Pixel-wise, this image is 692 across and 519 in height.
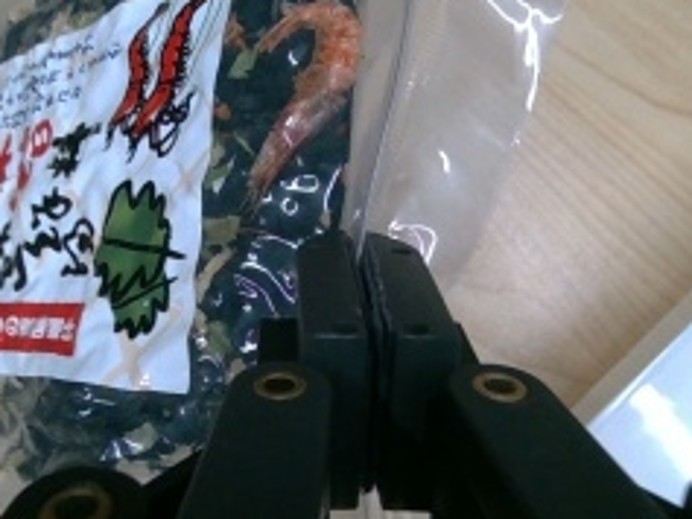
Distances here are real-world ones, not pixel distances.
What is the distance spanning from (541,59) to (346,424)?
8.17 inches

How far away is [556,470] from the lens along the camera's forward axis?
0.061m

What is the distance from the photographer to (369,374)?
3.20 inches

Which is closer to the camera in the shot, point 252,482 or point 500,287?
point 252,482

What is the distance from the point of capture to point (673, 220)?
9.45 inches

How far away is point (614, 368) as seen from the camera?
225mm

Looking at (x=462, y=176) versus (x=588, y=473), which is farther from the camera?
(x=462, y=176)

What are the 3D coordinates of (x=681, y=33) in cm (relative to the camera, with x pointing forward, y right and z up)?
(25.5, 12.9, 8.8)

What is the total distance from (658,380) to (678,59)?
12.3cm

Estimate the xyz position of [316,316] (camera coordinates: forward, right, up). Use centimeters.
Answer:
(8.3, -0.4, -0.7)

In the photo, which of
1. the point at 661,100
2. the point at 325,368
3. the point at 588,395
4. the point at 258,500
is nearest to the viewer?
the point at 258,500

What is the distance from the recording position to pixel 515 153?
241 mm

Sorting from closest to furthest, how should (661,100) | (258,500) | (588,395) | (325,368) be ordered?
(258,500)
(325,368)
(588,395)
(661,100)

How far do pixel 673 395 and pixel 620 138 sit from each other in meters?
0.094

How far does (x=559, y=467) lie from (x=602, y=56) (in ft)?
0.745

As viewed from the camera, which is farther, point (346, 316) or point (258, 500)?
point (346, 316)

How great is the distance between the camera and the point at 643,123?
0.247 m

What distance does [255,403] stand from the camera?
68 mm

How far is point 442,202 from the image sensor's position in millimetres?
232

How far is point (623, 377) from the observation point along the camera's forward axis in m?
0.211

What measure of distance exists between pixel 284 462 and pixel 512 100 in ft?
0.691

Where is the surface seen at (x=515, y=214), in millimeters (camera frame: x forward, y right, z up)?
(236, 61, 16)

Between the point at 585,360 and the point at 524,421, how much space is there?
17.2 cm
